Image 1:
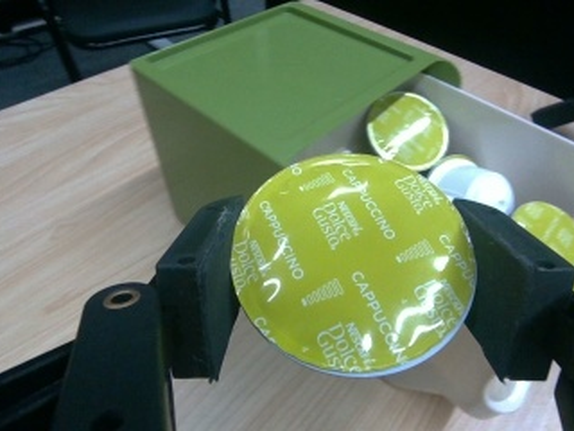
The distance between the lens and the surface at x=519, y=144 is 22 cm.
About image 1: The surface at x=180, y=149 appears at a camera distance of 23 cm.
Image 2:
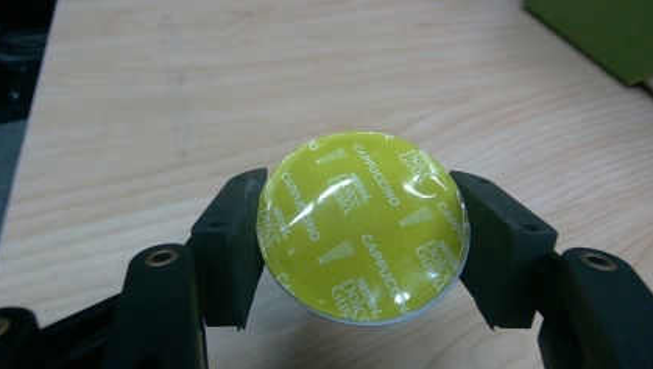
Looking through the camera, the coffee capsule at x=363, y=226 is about 7 cm away.
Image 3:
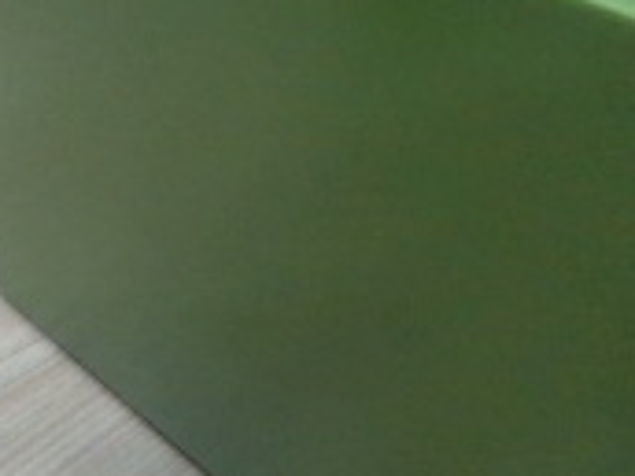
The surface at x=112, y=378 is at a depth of 18 cm.
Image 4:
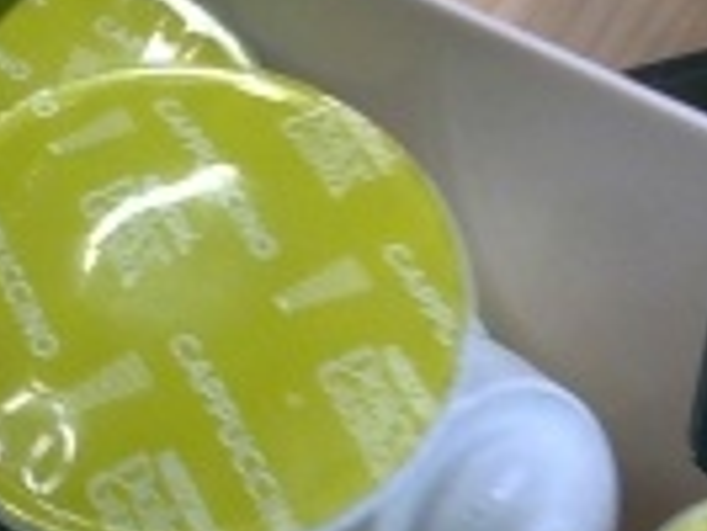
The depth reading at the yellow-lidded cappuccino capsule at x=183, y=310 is 10 cm.
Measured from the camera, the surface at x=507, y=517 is 13 cm away.
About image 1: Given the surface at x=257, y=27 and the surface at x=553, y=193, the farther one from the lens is the surface at x=257, y=27.
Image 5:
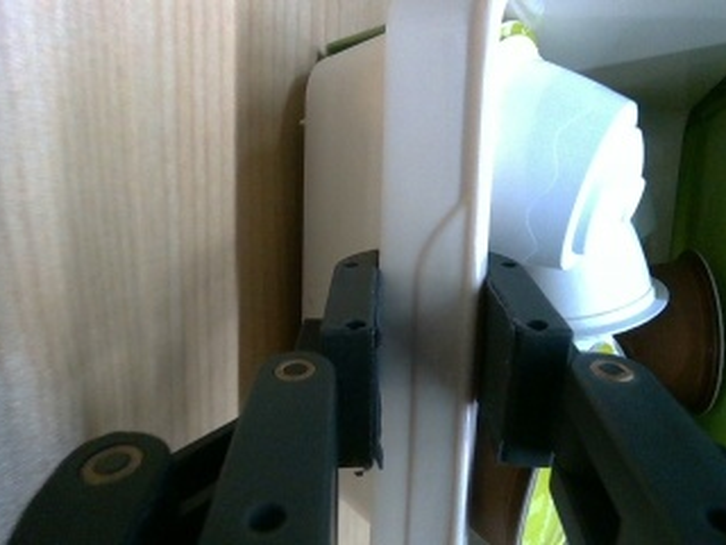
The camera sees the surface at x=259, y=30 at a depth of 12 cm.
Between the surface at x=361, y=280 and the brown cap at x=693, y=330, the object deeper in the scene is the brown cap at x=693, y=330.
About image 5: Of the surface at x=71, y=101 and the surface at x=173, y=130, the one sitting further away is the surface at x=173, y=130.
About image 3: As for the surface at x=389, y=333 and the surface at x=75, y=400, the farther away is the surface at x=75, y=400.
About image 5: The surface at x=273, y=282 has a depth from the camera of 13 cm.
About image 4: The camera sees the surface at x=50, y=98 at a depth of 11 cm.
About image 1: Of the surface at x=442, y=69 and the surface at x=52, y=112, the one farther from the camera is the surface at x=52, y=112.
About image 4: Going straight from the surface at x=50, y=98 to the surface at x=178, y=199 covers 2 cm.
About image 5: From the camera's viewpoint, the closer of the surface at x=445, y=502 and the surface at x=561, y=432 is the surface at x=561, y=432.
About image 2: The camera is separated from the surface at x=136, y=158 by 18 cm.
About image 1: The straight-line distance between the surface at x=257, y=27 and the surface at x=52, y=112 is 26 cm.
